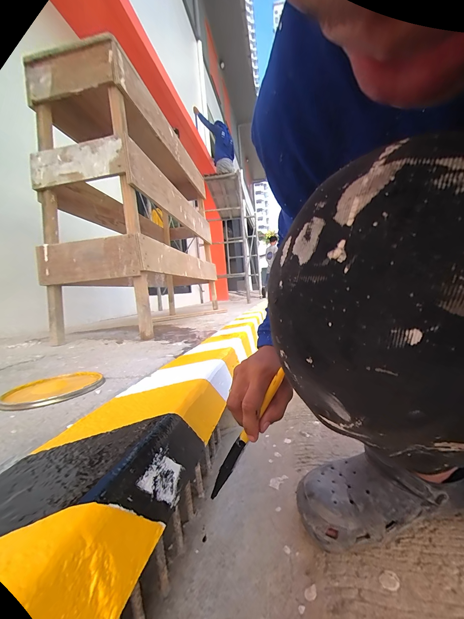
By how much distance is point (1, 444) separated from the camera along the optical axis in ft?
0.909

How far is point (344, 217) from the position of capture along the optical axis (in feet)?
0.303

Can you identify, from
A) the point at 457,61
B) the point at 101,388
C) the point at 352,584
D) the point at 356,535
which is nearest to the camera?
the point at 457,61

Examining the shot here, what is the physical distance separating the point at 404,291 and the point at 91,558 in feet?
0.850

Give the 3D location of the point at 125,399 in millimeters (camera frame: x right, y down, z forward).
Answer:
(-160, 135, 377)

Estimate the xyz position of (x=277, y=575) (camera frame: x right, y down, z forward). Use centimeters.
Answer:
(5.7, 33.4, 31.5)

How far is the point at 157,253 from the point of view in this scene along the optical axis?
1.082m

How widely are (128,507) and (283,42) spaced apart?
407 mm

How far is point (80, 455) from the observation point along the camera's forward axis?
0.245 metres

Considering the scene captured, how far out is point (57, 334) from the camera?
3.441 ft

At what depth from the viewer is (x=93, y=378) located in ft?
1.602

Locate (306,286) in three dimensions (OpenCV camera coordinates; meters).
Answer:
(0.029, -0.009, 0.098)

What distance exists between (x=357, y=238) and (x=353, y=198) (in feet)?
0.058

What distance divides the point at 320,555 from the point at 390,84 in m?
0.466

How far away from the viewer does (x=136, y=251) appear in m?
0.934

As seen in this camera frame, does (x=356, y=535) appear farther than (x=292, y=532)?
No

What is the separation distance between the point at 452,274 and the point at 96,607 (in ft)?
0.954

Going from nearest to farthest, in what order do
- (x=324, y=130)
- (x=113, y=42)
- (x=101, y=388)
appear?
(x=324, y=130) < (x=101, y=388) < (x=113, y=42)

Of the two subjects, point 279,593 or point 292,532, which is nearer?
point 279,593

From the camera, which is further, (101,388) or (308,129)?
(101,388)

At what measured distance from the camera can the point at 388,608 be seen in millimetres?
265

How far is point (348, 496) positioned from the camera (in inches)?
13.79

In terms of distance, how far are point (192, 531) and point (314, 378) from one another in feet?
1.456
